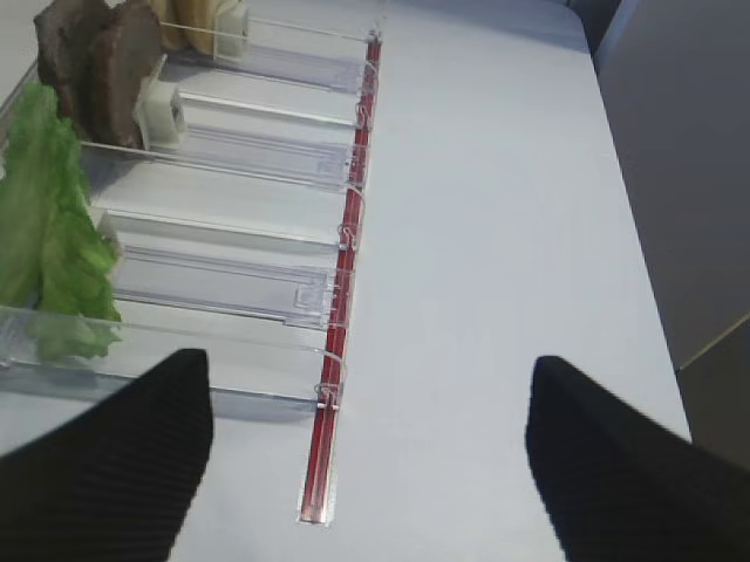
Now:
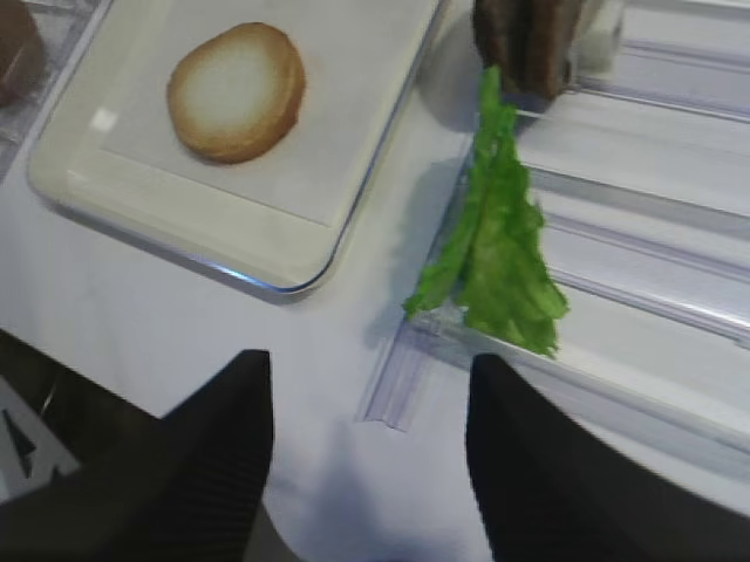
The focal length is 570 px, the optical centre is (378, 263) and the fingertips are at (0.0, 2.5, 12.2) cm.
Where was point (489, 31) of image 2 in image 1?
[54, 79]
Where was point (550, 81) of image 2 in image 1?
[114, 126]
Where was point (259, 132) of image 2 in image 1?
out of view
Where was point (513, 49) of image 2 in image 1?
[80, 101]
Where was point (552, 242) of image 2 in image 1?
[128, 269]
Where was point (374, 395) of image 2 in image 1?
out of view
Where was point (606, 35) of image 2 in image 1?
[165, 106]
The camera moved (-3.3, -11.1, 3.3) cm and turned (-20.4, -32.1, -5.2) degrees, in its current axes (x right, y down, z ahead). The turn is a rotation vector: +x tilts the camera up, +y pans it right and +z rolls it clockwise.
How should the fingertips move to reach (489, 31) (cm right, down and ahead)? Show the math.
In image 1: (54, 79)
Lens distortion: small
Without the rotation = (54, 79) rotated by (20.4, 32.1, 5.2) degrees = (408, -159)
Shift in y = -159 - 31 = -190 px
Pixels from centre = -159 - 263 = -422 px
Depth = (focal length * move down - pixels from centre * move ahead) / shift = (570 * (-11.1) - (-422) * 3.3) / (-190) = (-6327 - (-1392.6)) / (-190) = -4934.4 / (-190) = 26.0 cm
Right of the camera = (x - centre x) * depth / focal length = (489 - 378) * 26.0 / 570 = 5.1 cm
Down from the camera = (y - centre y) * depth / focal length = (31 - 263) * 26.0 / 570 = -10.6 cm
Offset = (right, down, depth) - fingertips = (5.1, -10.6, 26.0) - (0.0, 2.5, 12.2) = (5.1, -13.1, 13.8) cm
Would closing now pinch that exact spot? no
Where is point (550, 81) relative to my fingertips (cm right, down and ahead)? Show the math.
In image 1: (114, 126)
Lens distortion: small
Without the rotation = (114, 126) rotated by (20.4, 32.1, 5.2) degrees = (464, -111)
Shift in y = -111 - 81 = -192 px
Pixels from centre = -111 - 263 = -374 px
Depth = (focal length * move down - pixels from centre * move ahead) / shift = (570 * (-11.1) - (-374) * 3.3) / (-192) = (-6327 - (-1234.2)) / (-192) = -5092.8 / (-192) = 26.5 cm
Right of the camera: about 7.9 cm
Down from the camera: about -8.4 cm
Offset = (right, down, depth) - fingertips = (7.9, -8.4, 26.5) - (0.0, 2.5, 12.2) = (7.9, -10.9, 14.3) cm
Would closing now pinch that exact spot? no
